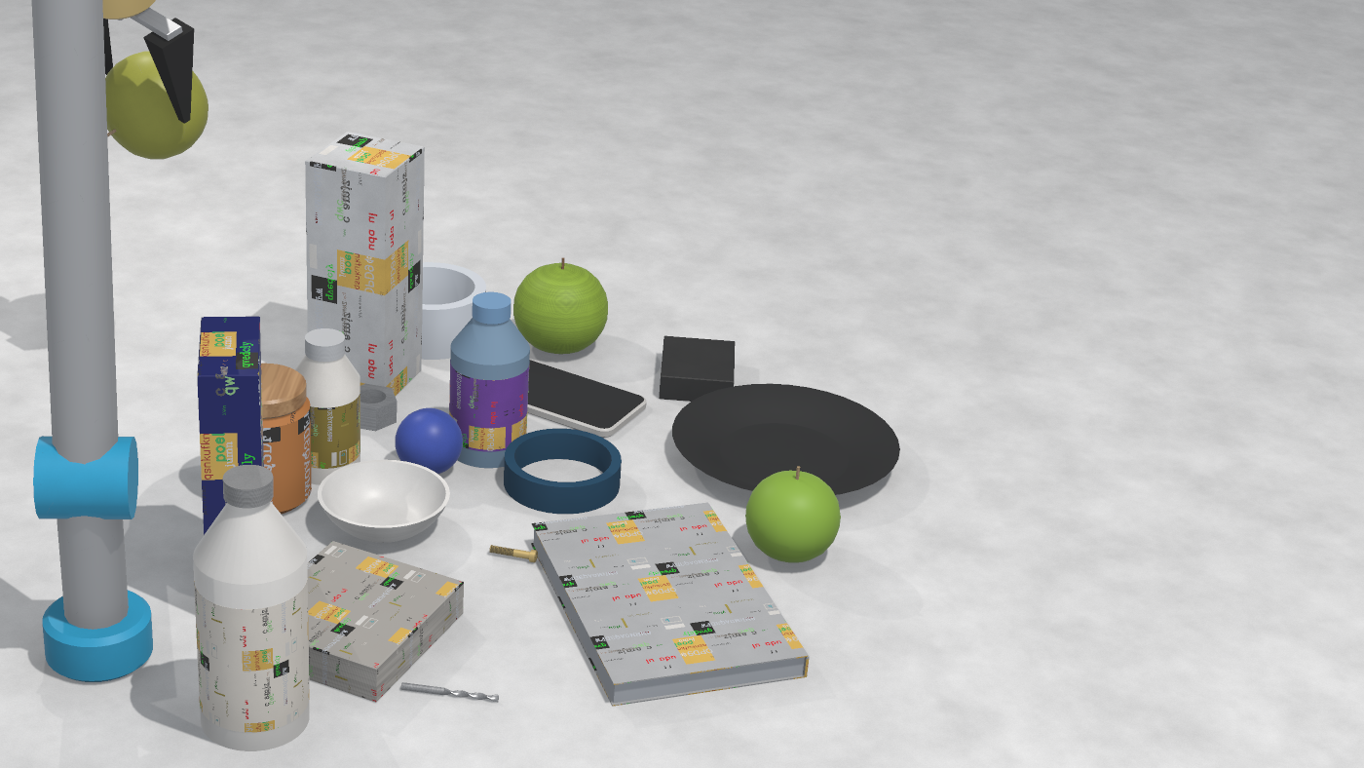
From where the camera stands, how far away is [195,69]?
94.75 inches

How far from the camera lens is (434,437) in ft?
5.315

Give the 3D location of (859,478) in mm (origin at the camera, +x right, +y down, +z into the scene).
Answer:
(141, 74, 1669)

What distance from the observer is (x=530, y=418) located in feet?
5.719

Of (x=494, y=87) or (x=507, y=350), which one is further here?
(x=494, y=87)

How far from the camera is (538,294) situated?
180.6 centimetres

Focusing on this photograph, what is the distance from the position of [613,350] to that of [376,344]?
0.781 ft

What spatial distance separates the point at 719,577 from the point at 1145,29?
5.004 ft

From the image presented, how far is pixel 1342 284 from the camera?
2.102 m

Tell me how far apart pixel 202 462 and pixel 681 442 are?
0.429 meters

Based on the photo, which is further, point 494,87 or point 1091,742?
point 494,87

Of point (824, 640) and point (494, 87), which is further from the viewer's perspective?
point (494, 87)

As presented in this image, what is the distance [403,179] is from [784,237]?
0.536 metres

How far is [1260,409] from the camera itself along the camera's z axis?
184.9cm

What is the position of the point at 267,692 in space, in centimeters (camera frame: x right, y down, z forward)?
(-25.9, 19.3, 131.9)

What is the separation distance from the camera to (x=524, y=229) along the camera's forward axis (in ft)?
6.820

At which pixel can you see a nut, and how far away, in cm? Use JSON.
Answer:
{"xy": [377, 406], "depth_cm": 170.1}

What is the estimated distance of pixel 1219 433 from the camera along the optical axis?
180.6cm
